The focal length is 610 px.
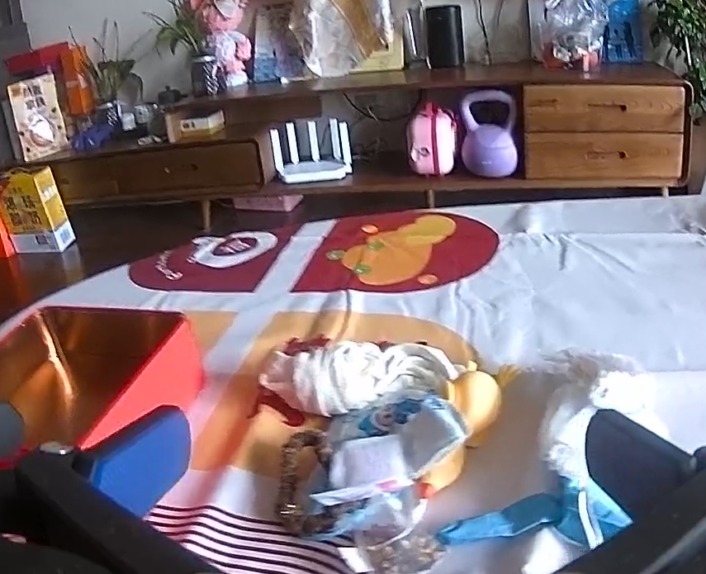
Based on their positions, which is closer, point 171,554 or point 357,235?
point 171,554

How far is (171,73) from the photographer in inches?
88.34

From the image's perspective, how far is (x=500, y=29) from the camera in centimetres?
195.1

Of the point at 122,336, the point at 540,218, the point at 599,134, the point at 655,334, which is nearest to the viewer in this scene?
the point at 655,334

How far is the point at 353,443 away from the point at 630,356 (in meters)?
0.25

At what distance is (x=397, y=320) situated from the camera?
572 mm

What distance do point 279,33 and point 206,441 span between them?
75.46 inches

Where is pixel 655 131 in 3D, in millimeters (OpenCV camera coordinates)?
(903, -465, 1650)

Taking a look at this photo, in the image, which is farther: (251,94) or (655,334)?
(251,94)

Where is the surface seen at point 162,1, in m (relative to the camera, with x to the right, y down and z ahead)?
(-0.750, -1.090, 2.114)

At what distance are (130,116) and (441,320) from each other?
2.04m

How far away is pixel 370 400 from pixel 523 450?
0.381ft

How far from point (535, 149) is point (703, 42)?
0.68m

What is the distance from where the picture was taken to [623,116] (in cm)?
165.4

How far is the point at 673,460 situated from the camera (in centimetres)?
8.9

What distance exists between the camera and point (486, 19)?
194.4 cm

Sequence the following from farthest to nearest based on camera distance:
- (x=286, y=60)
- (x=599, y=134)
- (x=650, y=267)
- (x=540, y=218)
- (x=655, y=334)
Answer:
(x=286, y=60) → (x=599, y=134) → (x=540, y=218) → (x=650, y=267) → (x=655, y=334)

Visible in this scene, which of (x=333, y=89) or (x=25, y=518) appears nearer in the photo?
(x=25, y=518)

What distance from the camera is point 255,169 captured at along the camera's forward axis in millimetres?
2017

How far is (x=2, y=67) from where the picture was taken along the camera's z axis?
2.16 m

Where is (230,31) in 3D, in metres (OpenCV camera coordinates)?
(-0.450, -0.912, 2.057)

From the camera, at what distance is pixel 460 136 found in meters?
1.89

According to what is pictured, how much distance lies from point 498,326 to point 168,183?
1796 mm
